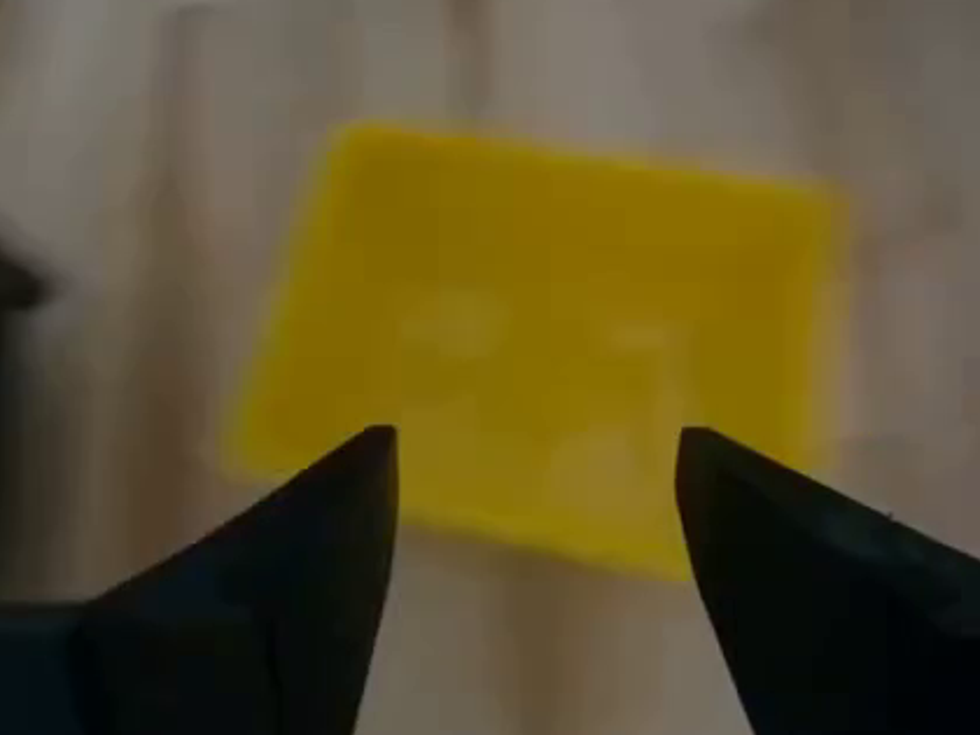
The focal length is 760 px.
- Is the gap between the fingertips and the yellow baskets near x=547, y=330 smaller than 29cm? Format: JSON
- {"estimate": true}
